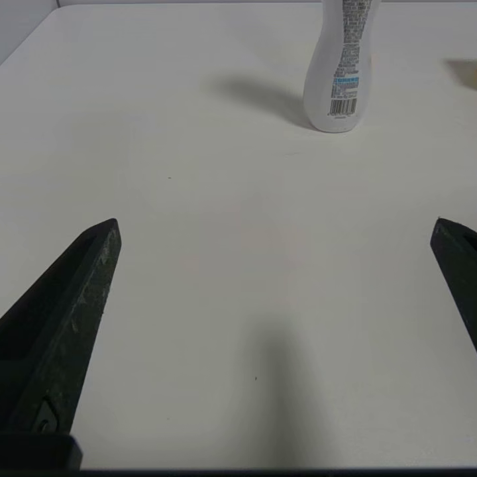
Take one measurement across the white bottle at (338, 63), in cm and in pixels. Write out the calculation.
Actual span ≈ 4.8 cm
Edges: (310, 60), (370, 68)
Span in the image = √((370 − 310)² + (68 − 60)²) = 61 px
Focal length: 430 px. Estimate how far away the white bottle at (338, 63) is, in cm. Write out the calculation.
Distance = focal length × actual span ÷ span in the image = 430 × 4.8 ÷ 61 = 33.8 cm
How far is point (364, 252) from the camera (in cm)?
28.6
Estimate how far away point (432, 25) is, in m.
0.550
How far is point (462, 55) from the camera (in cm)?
48.5
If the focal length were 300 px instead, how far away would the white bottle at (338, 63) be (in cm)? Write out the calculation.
Distance = focal length × actual span ÷ span in the image = 300 × 4.8 ÷ 61 = 23.6 cm
